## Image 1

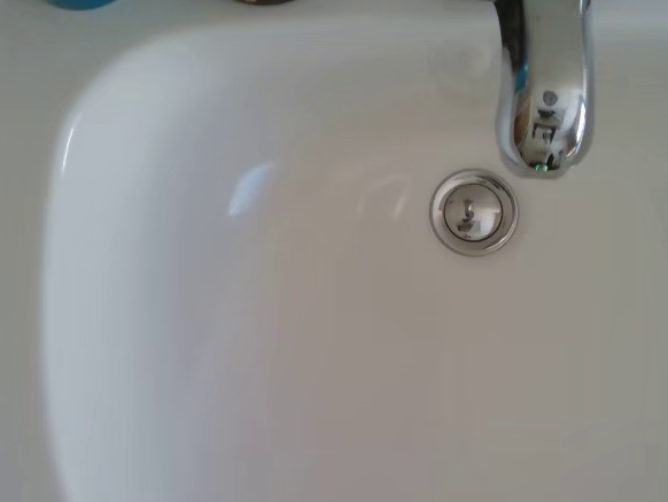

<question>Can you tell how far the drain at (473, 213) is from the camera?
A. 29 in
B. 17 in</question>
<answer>B.</answer>
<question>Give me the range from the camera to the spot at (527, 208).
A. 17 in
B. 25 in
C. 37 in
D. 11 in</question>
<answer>A.</answer>
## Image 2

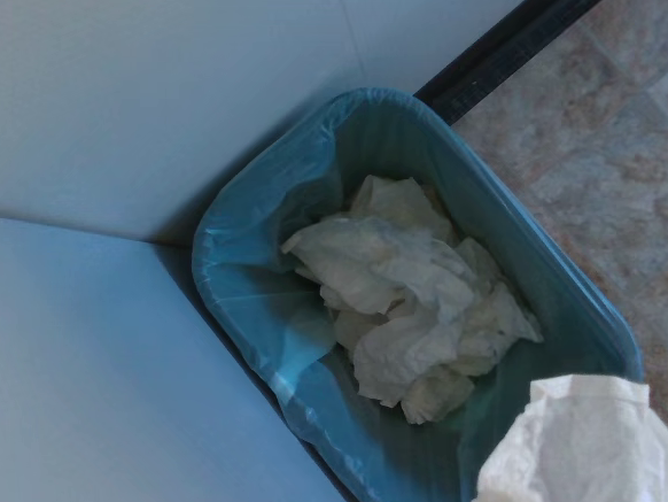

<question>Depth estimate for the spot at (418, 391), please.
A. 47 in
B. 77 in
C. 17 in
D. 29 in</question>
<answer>D.</answer>
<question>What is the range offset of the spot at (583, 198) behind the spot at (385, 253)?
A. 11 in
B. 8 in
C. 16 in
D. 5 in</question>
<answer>A.</answer>
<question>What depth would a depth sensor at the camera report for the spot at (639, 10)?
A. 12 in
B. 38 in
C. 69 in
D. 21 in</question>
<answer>B.</answer>
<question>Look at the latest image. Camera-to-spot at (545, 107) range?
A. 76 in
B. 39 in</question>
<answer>B.</answer>
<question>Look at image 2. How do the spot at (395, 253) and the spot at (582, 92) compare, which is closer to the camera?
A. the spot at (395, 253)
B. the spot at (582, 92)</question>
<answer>A.</answer>
